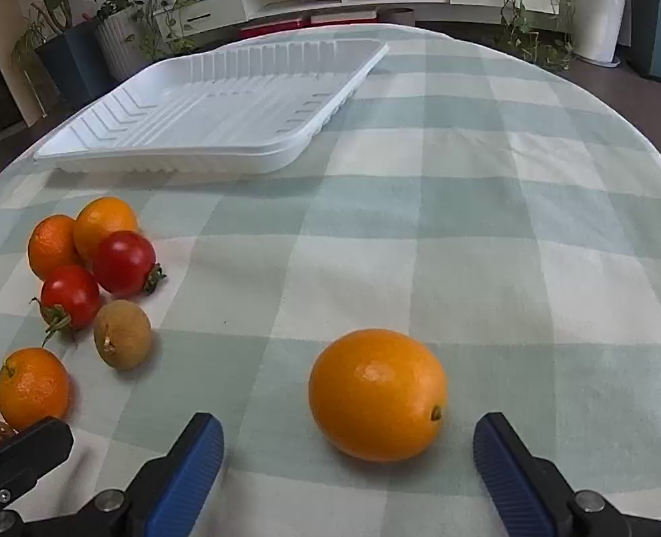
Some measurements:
point (150, 199) depth estimate	24 cm.
point (480, 272) observed depth	16 cm.
point (172, 10) distance from viewpoint	173 cm.
range to point (125, 363)	15 cm.
point (558, 410) range from camera	11 cm.
depth at point (429, 252)	17 cm.
sensor-to-point (152, 396) distance	15 cm.
